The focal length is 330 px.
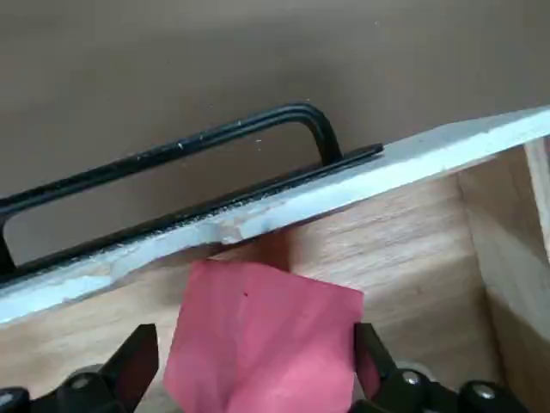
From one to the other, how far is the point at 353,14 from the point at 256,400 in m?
0.297

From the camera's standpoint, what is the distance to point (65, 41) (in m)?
0.265

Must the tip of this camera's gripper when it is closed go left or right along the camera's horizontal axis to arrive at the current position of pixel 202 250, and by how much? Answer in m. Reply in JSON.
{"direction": "left", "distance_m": 0.030}

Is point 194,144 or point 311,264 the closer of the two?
point 194,144

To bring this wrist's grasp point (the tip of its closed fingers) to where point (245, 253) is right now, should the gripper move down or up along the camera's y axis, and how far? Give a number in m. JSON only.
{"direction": "up", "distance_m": 0.029}

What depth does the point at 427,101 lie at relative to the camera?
304mm

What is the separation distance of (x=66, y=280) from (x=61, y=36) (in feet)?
0.788

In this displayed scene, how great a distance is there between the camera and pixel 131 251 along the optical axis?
0.125m

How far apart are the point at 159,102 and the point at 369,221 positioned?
0.661 ft

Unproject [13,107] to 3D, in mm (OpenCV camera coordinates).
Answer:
(-214, -81, 269)

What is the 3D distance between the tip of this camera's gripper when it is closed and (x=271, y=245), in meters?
0.046

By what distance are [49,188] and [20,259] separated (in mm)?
200

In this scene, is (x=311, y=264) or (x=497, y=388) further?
(x=311, y=264)

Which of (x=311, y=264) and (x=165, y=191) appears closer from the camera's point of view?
(x=311, y=264)

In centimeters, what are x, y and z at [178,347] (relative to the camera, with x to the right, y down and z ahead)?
(-4.4, 6.2, 14.8)

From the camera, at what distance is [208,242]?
0.126 m

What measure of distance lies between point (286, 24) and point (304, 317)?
247 mm

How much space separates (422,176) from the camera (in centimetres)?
11.7

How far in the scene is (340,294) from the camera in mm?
142

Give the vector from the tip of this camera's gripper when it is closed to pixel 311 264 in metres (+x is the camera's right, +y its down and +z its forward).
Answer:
(0.029, -0.022, 0.036)

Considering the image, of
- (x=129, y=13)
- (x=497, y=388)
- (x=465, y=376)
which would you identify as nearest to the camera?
(x=497, y=388)

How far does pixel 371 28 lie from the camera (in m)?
0.288

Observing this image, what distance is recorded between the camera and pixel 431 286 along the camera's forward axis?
0.202 meters

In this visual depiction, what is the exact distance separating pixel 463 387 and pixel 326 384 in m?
0.053

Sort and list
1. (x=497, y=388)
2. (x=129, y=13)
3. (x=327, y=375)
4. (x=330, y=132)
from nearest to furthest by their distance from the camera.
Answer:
(x=497, y=388) < (x=327, y=375) < (x=330, y=132) < (x=129, y=13)

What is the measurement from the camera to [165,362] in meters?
0.195

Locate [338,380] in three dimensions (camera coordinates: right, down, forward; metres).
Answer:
(0.025, 0.068, 0.131)
